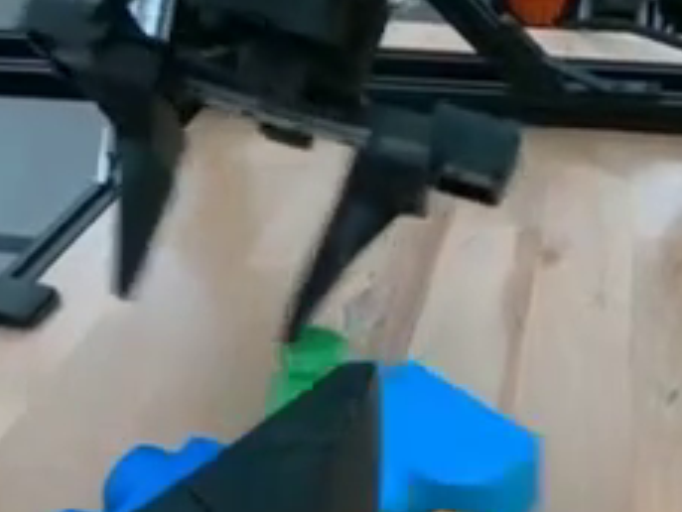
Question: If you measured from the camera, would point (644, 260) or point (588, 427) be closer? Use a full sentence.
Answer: Measured from the camera, the closer of point (644, 260) and point (588, 427) is point (588, 427).

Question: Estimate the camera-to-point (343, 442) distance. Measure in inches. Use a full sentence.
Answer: Point (343, 442) is at a depth of 3.4 in.

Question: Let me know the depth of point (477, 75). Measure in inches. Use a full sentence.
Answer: The range from the camera to point (477, 75) is 24.6 in.

